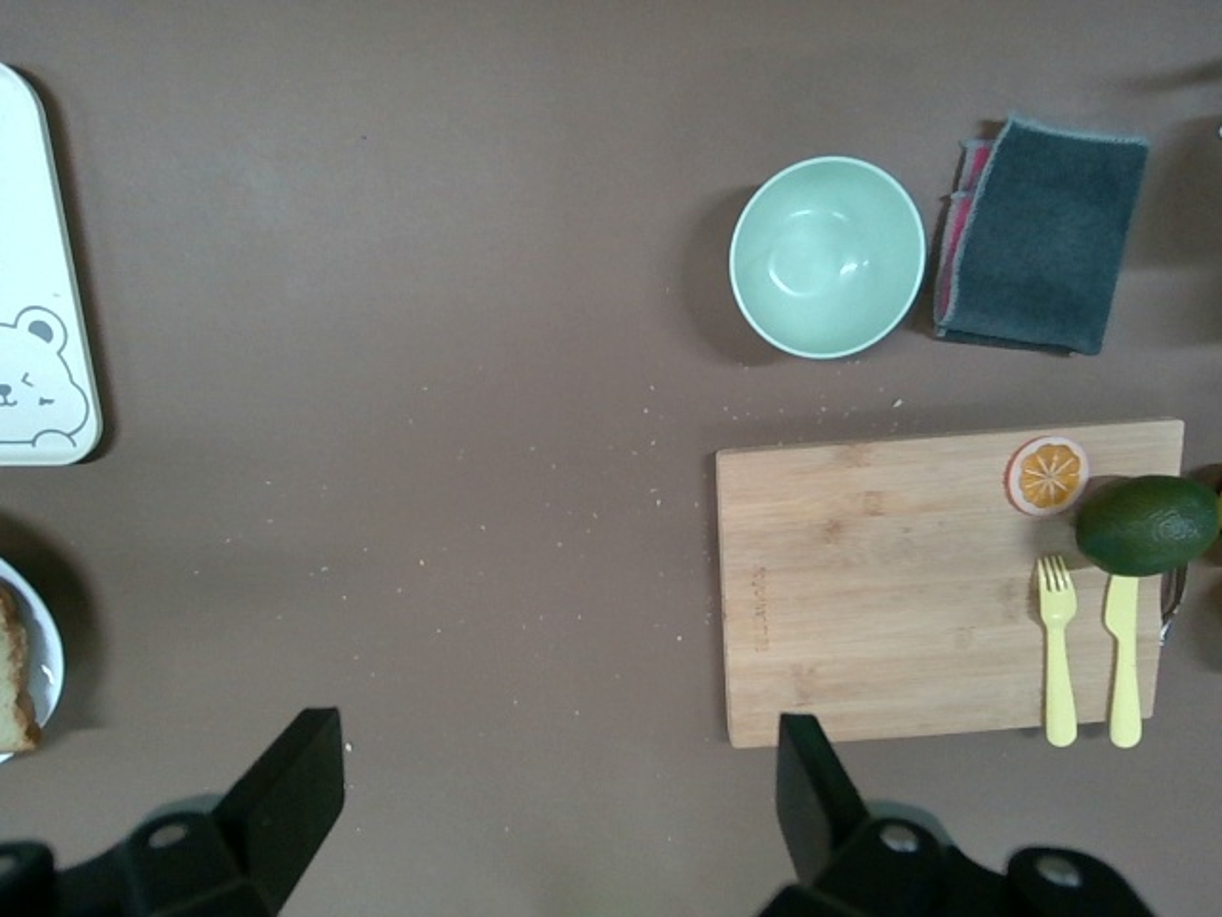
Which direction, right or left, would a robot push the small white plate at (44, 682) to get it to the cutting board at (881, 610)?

right

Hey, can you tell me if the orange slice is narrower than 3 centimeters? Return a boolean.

false

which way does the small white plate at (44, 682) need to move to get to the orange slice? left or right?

right

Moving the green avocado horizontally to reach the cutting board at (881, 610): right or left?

left

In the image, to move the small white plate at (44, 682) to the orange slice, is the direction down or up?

up

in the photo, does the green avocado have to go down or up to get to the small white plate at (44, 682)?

down

